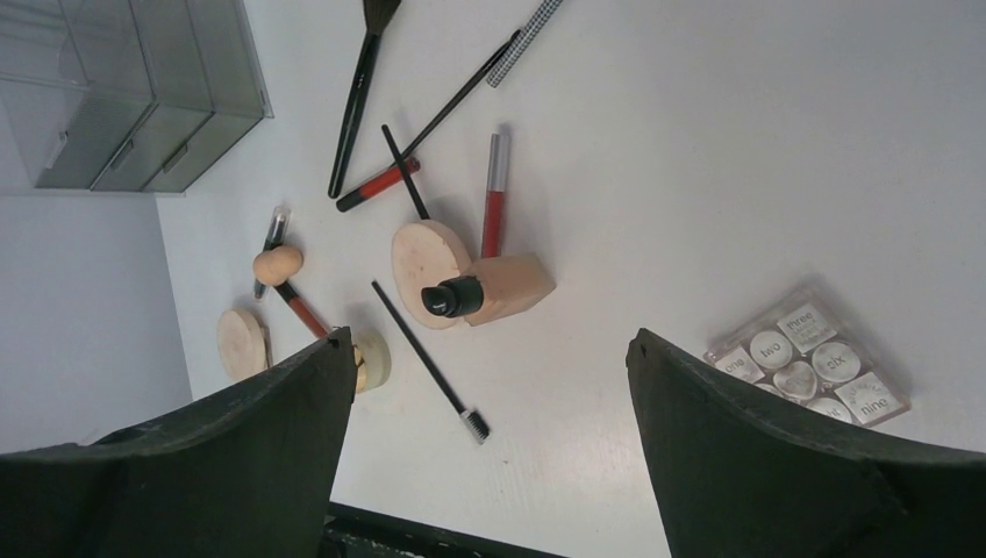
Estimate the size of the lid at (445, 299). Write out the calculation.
Physical size ≈ 3.4 cm
Opposite edges: (424, 305), (482, 291)
Size in the image = √((482 - 424)² + (305 - 291)²) = 60 px
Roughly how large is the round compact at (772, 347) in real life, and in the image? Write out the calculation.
Physical size ≈ 1.9 cm
Opposite edges: (757, 363), (784, 337)
Size in the image = √((784 - 757)² + (363 - 337)²) = 37 px
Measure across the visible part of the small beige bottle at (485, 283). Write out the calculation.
Physical size ≈ 3.8 cm
Opposite edges: (478, 260), (497, 319)
Size in the image = √((497 - 478)² + (319 - 260)²) = 62 px
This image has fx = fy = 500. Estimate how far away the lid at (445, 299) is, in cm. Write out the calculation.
Distance = focal length × physical size / size in the image = 500 × 3.4 / 60 = 28.3 cm
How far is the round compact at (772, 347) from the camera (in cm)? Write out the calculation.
Distance = focal length × physical size / size in the image = 500 × 1.9 / 37 = 25.7 cm
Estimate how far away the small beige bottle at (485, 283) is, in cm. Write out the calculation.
Distance = focal length × physical size / size in the image = 500 × 3.8 / 62 = 30.6 cm
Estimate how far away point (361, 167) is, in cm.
45.7
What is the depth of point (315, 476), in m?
0.114
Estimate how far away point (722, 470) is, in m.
0.088
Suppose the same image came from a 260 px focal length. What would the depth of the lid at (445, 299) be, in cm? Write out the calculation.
Distance = focal length × physical size / size in the image = 260 × 3.4 / 60 = 14.7 cm
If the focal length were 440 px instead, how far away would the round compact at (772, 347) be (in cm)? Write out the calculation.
Distance = focal length × physical size / size in the image = 440 × 1.9 / 37 = 22.6 cm
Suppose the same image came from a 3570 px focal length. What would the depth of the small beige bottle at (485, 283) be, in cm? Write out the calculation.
Distance = focal length × physical size / size in the image = 3570 × 3.8 / 62 = 218.8 cm
